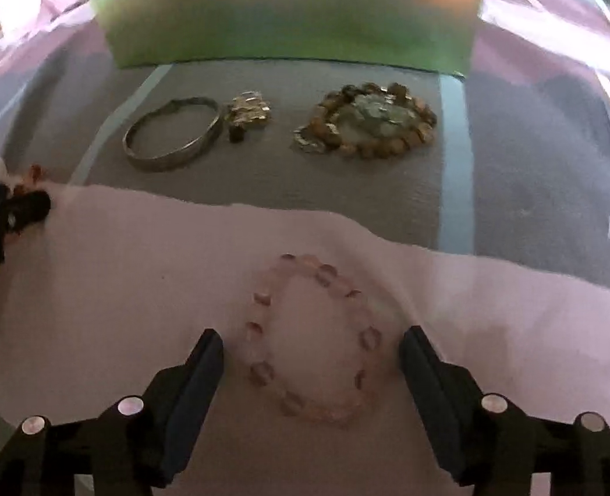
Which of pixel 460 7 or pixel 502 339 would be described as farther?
pixel 460 7

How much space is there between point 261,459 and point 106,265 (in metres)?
0.104

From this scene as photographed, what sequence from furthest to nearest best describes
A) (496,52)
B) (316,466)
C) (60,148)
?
(496,52) → (60,148) → (316,466)

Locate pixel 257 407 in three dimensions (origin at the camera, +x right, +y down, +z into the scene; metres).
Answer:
(-0.016, 0.052, 0.109)

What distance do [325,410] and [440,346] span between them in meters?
0.045

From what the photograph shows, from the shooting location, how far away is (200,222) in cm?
15.1

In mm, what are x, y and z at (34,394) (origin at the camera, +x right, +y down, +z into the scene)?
(-115, 63, 110)

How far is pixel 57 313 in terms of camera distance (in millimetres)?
131

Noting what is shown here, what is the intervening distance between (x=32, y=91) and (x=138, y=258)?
0.270 m

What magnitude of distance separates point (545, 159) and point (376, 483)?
178mm

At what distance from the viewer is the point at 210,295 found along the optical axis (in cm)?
13.2

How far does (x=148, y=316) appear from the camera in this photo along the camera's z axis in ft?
0.422

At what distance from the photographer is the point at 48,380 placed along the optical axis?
11.4cm

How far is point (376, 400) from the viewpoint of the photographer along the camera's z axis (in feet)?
0.354

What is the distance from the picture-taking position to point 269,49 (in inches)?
8.41

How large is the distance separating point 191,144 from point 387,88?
11.2cm

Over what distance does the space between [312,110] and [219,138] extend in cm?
5.2

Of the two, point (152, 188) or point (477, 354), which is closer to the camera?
point (477, 354)

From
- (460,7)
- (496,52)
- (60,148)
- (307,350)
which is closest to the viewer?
(307,350)

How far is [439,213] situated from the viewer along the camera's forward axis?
5.75 inches

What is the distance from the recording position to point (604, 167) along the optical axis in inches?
6.01

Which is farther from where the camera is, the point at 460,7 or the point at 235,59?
the point at 235,59

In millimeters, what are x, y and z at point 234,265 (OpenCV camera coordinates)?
(-28, 7, 139)
